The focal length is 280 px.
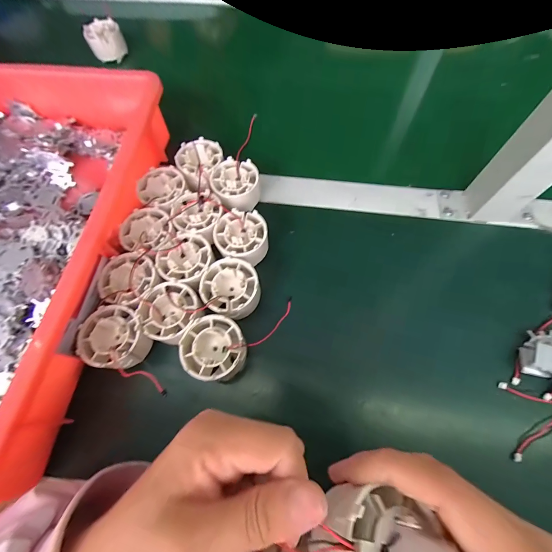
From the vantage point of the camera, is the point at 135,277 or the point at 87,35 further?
the point at 87,35

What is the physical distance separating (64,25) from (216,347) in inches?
43.59

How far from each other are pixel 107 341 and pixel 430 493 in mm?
250

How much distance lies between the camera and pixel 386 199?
0.334 m

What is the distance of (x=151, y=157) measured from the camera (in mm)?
330

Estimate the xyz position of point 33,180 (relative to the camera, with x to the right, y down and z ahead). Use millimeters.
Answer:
(-299, -117, 350)

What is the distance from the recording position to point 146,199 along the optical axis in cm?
30.1

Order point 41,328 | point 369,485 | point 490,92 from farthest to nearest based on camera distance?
point 490,92, point 41,328, point 369,485

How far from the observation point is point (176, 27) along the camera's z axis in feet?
2.426

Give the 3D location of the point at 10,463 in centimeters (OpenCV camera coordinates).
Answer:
(-17.6, 12.4, 18.9)

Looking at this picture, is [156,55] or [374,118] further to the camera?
[156,55]

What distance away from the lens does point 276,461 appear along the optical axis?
0.117 meters

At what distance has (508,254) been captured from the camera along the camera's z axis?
1.051 feet

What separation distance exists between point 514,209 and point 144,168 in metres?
0.395

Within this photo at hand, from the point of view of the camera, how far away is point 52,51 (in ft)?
2.777

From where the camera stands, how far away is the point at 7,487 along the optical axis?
194mm

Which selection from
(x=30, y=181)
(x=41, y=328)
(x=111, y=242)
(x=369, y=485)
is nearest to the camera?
(x=369, y=485)

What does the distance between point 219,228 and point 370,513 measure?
0.239m

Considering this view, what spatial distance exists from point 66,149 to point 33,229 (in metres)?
0.131

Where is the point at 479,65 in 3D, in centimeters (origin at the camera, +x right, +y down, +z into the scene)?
(40.5, -42.0, 56.7)

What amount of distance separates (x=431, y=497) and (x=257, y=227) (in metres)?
0.230

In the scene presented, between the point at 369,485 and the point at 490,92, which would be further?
the point at 490,92

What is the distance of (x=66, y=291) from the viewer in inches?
8.55
